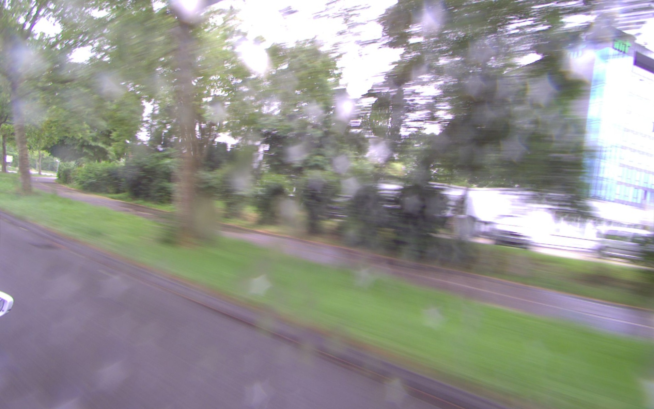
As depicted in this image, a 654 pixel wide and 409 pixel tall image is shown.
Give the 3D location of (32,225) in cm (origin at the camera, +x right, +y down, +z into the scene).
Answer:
(-835, 31, 947)

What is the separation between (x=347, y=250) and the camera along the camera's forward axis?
12.4 m

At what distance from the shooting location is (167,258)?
6788mm

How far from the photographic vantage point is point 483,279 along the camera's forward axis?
32.2ft

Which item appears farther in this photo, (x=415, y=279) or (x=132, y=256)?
(x=415, y=279)

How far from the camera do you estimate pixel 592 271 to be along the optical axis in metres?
10.3

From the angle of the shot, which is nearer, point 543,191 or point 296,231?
point 543,191

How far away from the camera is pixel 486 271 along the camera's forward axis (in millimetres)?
10737

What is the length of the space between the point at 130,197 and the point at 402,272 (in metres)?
23.6

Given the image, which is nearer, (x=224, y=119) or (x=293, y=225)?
(x=224, y=119)

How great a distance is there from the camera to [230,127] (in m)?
13.7

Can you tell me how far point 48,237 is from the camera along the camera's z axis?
27.5 ft

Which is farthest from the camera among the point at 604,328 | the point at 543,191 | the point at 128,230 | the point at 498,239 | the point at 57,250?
the point at 498,239

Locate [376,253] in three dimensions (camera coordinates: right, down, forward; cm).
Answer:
(177, 143, 1243)

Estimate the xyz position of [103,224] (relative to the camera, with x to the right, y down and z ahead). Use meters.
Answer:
(-6.98, 0.31, 10.42)

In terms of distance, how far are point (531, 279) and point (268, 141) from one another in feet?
73.8

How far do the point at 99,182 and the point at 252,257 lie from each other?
93.0 ft

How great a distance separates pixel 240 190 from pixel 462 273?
1182 centimetres

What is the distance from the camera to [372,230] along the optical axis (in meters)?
13.0

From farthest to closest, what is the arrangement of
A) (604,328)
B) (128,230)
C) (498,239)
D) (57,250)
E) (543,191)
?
(498,239) → (543,191) → (128,230) → (57,250) → (604,328)

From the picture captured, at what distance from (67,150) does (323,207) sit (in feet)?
138

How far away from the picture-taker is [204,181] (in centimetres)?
1915

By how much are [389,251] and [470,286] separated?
4.22m
